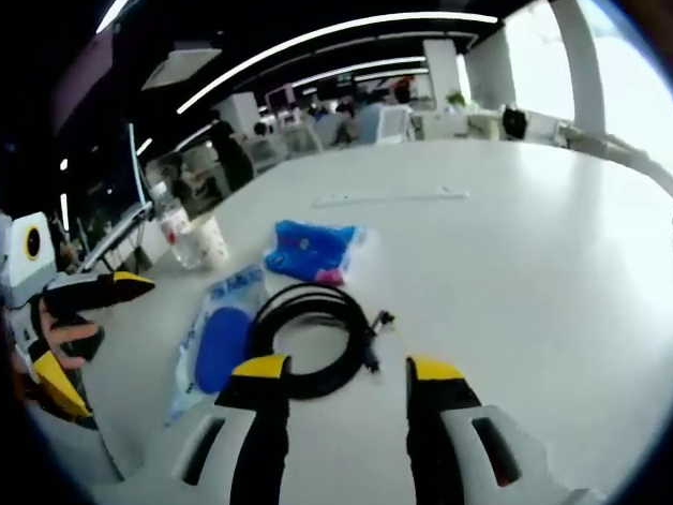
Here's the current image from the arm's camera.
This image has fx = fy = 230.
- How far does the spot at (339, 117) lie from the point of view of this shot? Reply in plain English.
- The camera is 2.1 meters from the spot at (339, 117).
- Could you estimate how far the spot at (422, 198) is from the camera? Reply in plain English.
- It's about 0.4 meters away.
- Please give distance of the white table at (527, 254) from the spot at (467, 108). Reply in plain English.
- Best guess: 3.4 meters.
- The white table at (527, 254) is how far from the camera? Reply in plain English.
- The depth is 0.2 meters.
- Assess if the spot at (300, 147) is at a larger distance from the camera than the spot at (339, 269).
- yes
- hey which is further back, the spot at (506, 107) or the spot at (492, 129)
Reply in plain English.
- The spot at (492, 129) is more distant.
